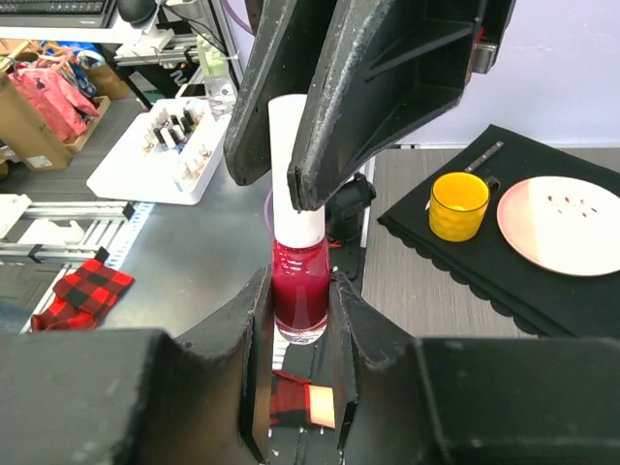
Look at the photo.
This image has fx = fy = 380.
the surface at (547, 187)–the surface at (378, 266) distance ... 33.9 cm
the surface at (299, 381) to the surface at (203, 214) dist ... 42.3 cm
front-most of the surface at (232, 325), the surface at (228, 219) ... The surface at (232, 325)
measured depth of the surface at (378, 266) ... 63.9 cm
the surface at (203, 214) distance to camera ... 77.8 cm
